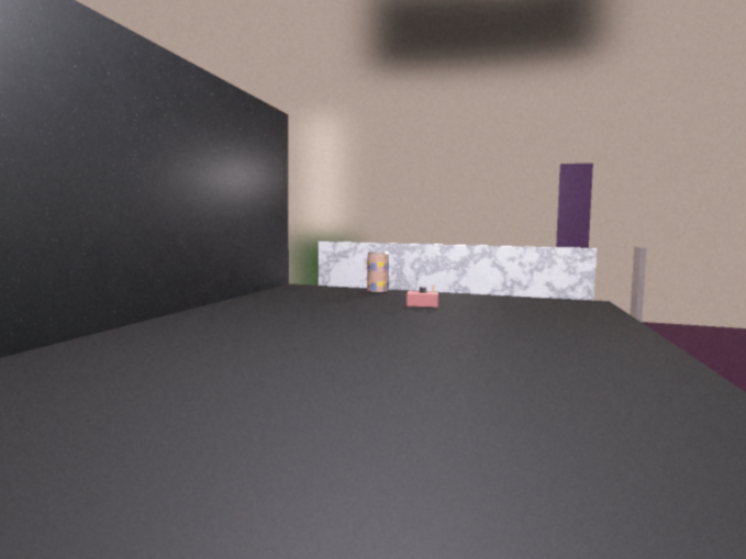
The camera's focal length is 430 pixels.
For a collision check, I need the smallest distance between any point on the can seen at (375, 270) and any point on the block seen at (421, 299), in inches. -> 6.8
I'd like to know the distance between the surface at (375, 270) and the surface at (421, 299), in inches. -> 9.5
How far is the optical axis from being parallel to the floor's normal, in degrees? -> 83
